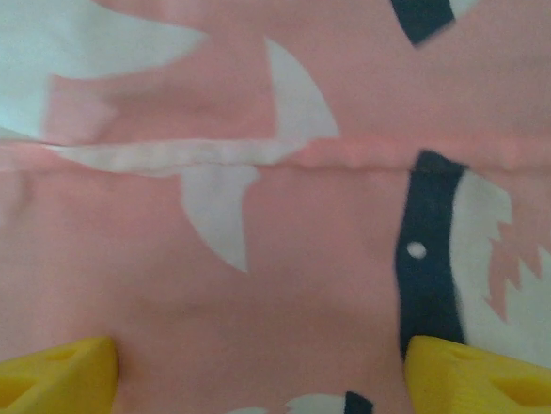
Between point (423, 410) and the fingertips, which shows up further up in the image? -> the fingertips
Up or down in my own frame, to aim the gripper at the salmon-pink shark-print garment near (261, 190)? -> up
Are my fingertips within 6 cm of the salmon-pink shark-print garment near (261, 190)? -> yes
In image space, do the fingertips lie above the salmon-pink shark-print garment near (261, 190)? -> no
